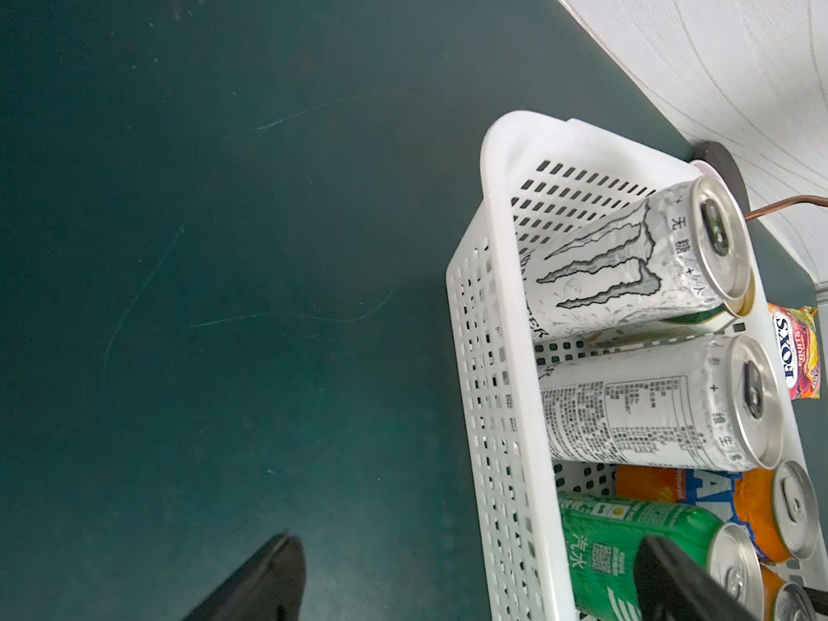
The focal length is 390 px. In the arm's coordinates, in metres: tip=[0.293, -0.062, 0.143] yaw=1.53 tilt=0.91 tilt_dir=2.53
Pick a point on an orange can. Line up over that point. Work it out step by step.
Orange can: pixel (768, 500)
Where the gripper would land: (324, 499)
Error right in the image ≈ 0.218 m
Error up in the image ≈ -0.004 m
Image right, in the arm's axes = (cos(yaw), sin(yaw)) = (cos(1.53), sin(1.53)) = (0.041, 0.999)
Image up, in the arm's axes = (-sin(yaw), cos(yaw)) = (-0.999, 0.041)
Move = error right · image right + error up · image up = 0.218 · (0.041, 0.999) + (-0.004) · (-0.999, 0.041) = (0.013, 0.218) m
Target = tip + move = (0.293, -0.062) + (0.013, 0.218) = (0.306, 0.156) m
Length of the move = √(0.013² + 0.218²) = 0.218 m
Lined up to begin with (within 0.02 m)? 0.218 ≥ 0.02, so no
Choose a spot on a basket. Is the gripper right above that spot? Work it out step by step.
Basket: pixel (560, 172)
Where the gripper would land: (324, 499)
Error right in the image ≈ 0.089 m
Error up in the image ≈ 0.161 m
Image right, in the arm's axes = (cos(yaw), sin(yaw)) = (cos(1.53), sin(1.53)) = (0.041, 0.999)
Image up, in the arm's axes = (-sin(yaw), cos(yaw)) = (-0.999, 0.041)
Move = error right · image right + error up · image up = 0.089 · (0.041, 0.999) + 0.161 · (-0.999, 0.041) = (-0.157, 0.096) m
Target = tip + move = (0.293, -0.062) + (-0.157, 0.096) = (0.136, 0.034) m
Length of the move = √((-0.157)² + 0.096²) = 0.184 m
Lined up (within 0.02 m)? 0.184 ≥ 0.02, so no
